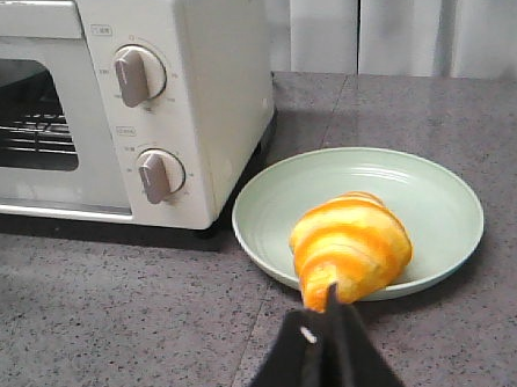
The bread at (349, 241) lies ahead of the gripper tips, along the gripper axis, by 226 millimeters.
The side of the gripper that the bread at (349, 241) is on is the right.
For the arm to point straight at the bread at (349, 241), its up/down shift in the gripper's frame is 81 millimeters down.
